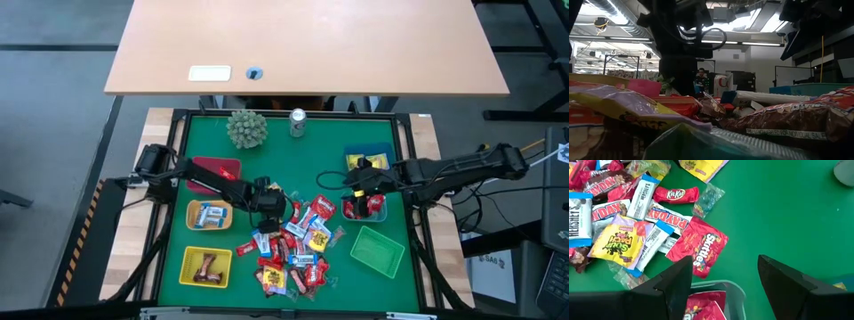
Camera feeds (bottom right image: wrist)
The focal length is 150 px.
In the gripper's frame, the basket at pixel column 715, row 289 sits relative to its pointing line, up or down, at 0.086 m down.
Moving straight along its axis, the tool tip reaches the level of the basket at pixel column 715, row 289 after 0.076 m.
